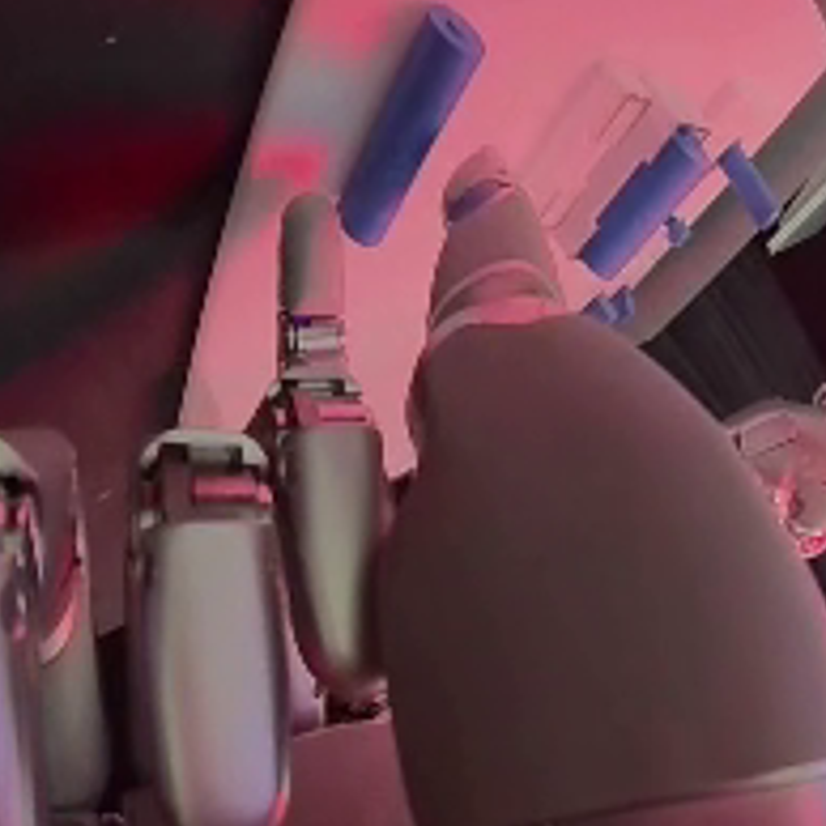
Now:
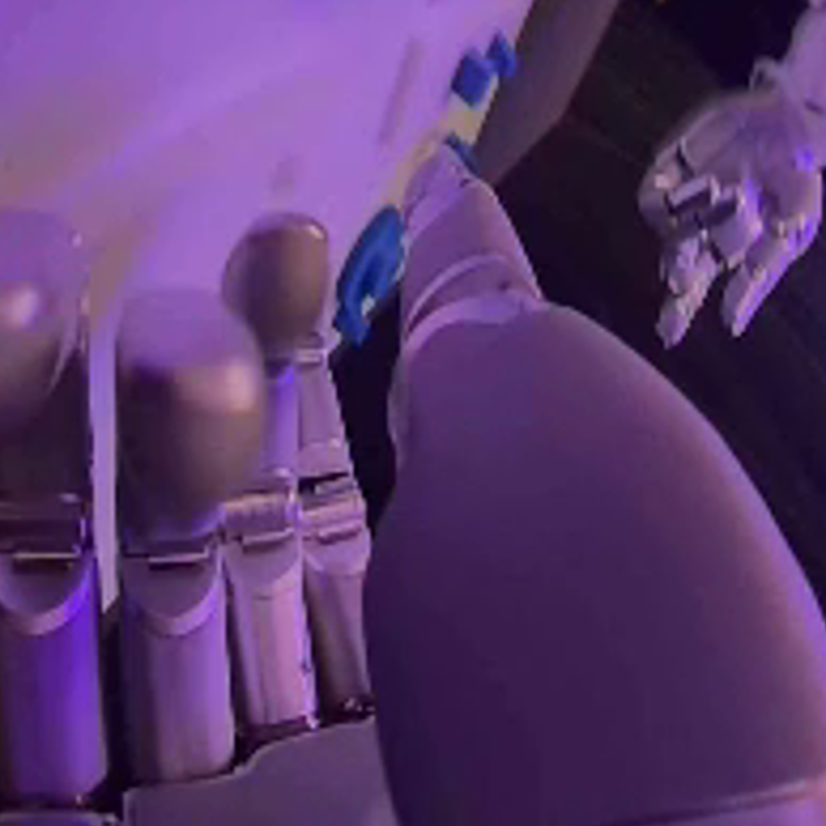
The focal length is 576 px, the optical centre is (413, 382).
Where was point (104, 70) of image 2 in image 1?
[378, 271]
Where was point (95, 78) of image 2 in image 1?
[371, 274]
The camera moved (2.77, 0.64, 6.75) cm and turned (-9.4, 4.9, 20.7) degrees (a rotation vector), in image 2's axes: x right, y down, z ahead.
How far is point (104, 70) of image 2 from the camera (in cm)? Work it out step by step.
In image 1: (378, 271)
Lens distortion: too large to triangulate
Estimated depth ≈ 11.1 cm
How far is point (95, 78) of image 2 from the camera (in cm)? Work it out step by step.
In image 1: (371, 274)
Lens distortion: too large to triangulate
Estimated depth ≈ 11.1 cm
